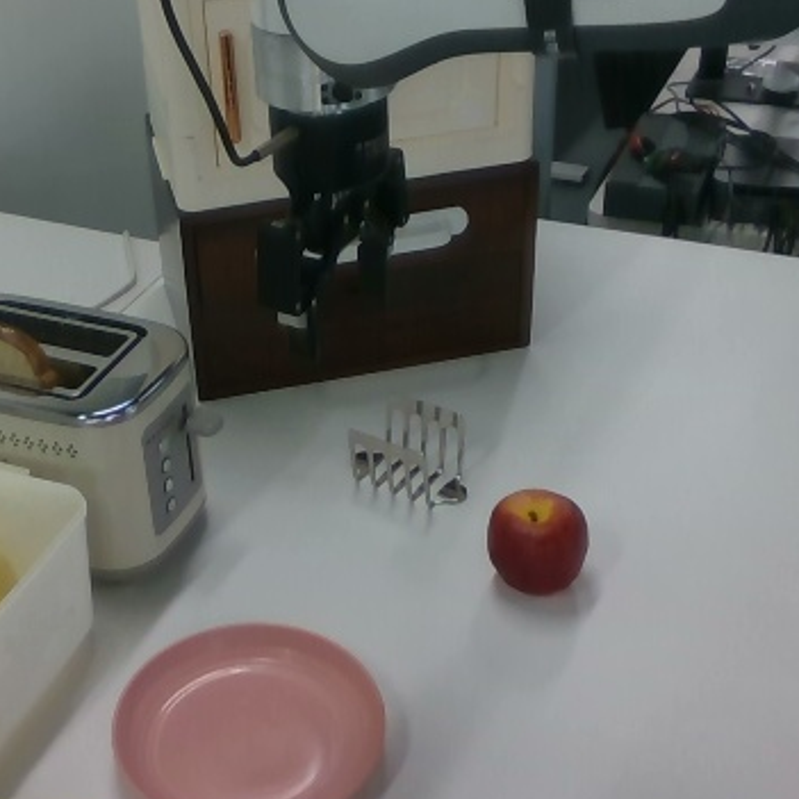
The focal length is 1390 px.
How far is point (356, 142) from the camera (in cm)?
84.6
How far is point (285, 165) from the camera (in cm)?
86.7
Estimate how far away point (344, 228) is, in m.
0.89
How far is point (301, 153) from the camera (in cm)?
85.4
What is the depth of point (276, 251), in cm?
86.1
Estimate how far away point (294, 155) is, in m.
0.86
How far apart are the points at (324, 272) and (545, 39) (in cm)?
27.0
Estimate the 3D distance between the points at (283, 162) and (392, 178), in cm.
10.3
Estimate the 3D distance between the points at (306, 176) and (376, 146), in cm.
4.7
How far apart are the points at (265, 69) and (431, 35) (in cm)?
18.2
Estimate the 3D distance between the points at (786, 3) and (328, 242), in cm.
34.7
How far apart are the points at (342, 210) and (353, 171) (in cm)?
3.7
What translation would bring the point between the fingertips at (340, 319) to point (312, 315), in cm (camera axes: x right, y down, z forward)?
-2.2, -0.2, -5.4
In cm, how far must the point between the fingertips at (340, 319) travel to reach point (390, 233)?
6.9
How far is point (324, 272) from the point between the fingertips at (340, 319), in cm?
7.4
